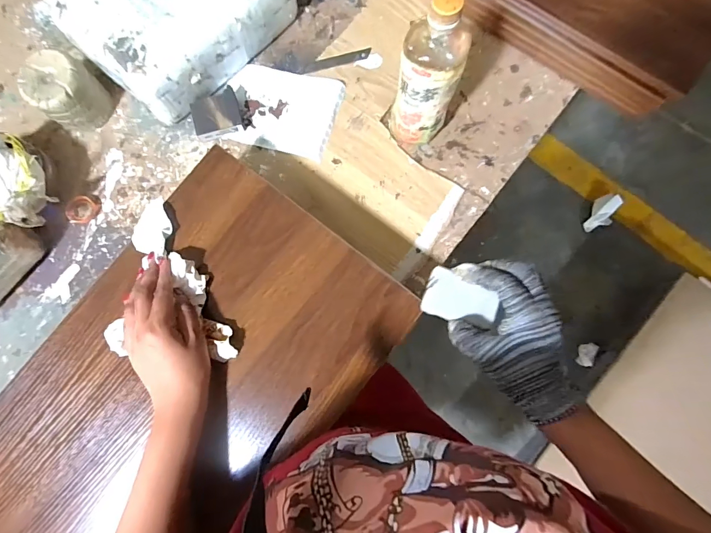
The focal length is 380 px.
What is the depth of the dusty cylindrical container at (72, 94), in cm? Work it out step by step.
Endpoints: (25, 61), (109, 119)
Real span ~ 14.8 cm
Span in the image = sqrt((109 - 25)**2 + (119 - 61)**2) = 102 px
Depth = focal length * real span / span in the image = 380 * 14.8 / 102 = 55.1 cm
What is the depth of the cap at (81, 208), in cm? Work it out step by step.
Endpoints: (65, 209), (101, 209)
Real span ~ 5.4 cm
Span in the image = 101 - 65 = 36 px
Depth = focal length * real span / span in the image = 380 * 5.4 / 36 = 57.0 cm
